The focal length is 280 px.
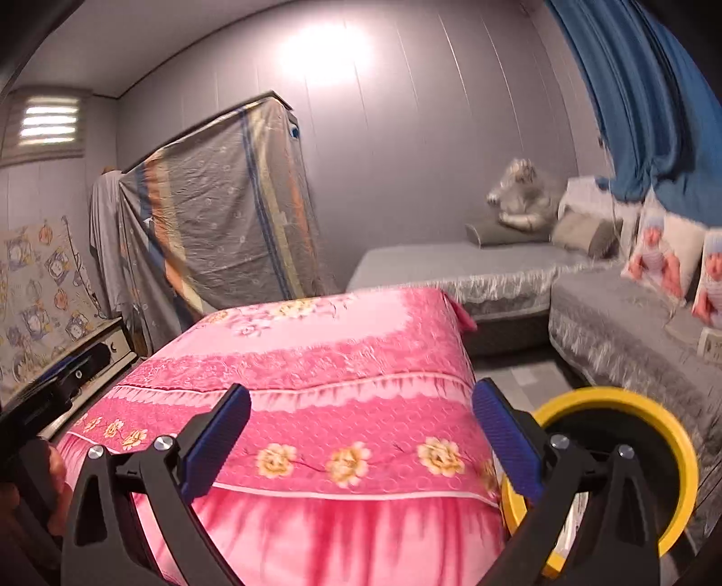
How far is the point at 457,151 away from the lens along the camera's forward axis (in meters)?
1.744

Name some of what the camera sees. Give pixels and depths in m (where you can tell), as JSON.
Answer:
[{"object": "yellow-rimmed bin", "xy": [659, 472]}, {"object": "plush toy", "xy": [518, 193], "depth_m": 1.585}, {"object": "grey sofa", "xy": [609, 324]}, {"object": "cloth-covered wardrobe", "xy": [217, 211], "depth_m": 1.514}]

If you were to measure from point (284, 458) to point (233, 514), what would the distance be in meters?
0.088

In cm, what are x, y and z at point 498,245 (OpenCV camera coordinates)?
(91.3, -40.7, 165.2)

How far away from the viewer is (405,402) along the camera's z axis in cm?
31.3

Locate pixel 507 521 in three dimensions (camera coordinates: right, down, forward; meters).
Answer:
(0.133, 0.196, 0.168)

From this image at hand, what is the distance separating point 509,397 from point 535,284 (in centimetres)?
50.2

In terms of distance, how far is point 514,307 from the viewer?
1.075 meters

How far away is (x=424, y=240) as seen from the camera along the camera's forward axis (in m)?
2.019

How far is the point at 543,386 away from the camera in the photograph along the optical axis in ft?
3.235

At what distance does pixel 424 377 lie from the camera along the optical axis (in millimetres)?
356

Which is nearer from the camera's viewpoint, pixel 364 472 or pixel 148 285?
pixel 364 472

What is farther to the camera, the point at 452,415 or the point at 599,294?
the point at 599,294

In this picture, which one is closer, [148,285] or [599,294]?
[599,294]

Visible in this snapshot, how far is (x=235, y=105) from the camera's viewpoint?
129.4 cm

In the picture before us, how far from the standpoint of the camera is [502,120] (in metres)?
1.599

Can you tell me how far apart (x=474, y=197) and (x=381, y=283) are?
1.222m

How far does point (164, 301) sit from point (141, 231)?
1.946 ft
